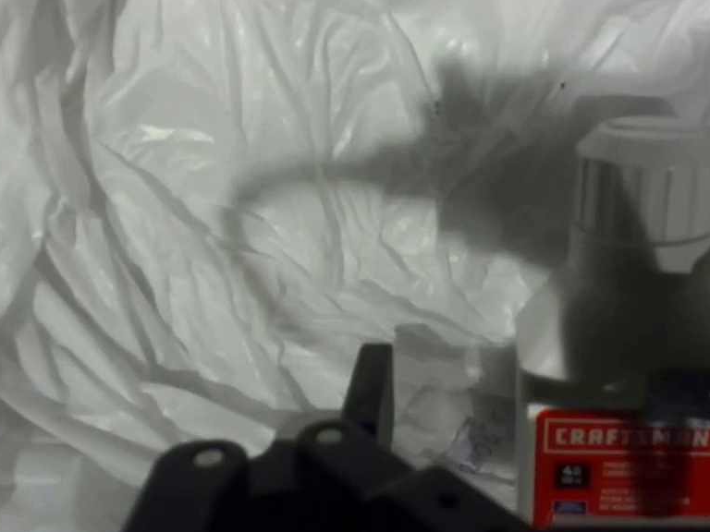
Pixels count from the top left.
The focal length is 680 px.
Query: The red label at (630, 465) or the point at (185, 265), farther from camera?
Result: point at (185, 265)
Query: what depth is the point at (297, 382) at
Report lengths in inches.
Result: 8.2
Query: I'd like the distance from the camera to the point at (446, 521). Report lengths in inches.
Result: 3.4
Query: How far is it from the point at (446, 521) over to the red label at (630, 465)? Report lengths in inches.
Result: 3.3
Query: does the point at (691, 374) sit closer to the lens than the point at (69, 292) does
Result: Yes.
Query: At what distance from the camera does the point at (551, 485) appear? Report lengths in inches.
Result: 6.2
